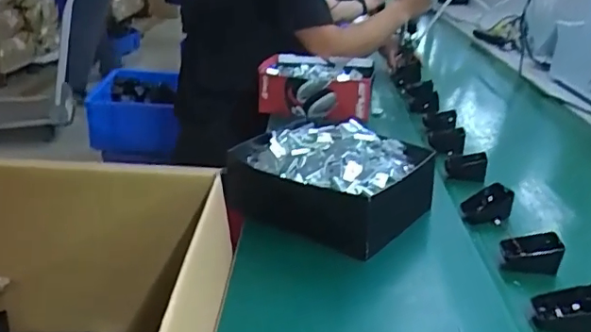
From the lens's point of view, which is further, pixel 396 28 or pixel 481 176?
pixel 396 28

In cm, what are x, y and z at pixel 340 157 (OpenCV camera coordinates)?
(6.0, -1.2, 73.8)

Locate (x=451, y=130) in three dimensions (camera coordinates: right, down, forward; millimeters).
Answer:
(300, -68, 1061)

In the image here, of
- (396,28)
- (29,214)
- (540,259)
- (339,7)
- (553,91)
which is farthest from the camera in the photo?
(339,7)

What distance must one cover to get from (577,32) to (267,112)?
87.7cm

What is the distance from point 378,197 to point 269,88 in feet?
1.865

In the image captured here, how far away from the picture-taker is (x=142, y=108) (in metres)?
1.770

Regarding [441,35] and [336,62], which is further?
[441,35]

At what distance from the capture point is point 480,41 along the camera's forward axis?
2229 millimetres

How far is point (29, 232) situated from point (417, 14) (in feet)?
3.625

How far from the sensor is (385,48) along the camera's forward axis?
1.476 m

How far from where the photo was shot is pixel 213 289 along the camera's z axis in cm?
64.4

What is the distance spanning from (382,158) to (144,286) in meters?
0.356

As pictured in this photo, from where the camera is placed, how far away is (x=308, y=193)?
2.145ft

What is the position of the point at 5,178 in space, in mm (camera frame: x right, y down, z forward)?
(-355, 16, 674)

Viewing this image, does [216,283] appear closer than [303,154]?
Yes

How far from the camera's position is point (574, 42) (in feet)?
4.873

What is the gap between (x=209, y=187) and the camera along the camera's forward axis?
0.645 meters

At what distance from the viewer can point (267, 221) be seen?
0.719 m

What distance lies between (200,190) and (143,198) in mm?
74

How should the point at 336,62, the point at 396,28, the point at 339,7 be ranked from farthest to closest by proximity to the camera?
the point at 339,7 > the point at 396,28 > the point at 336,62

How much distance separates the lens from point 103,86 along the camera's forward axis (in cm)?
202.1

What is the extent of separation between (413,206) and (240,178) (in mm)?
232
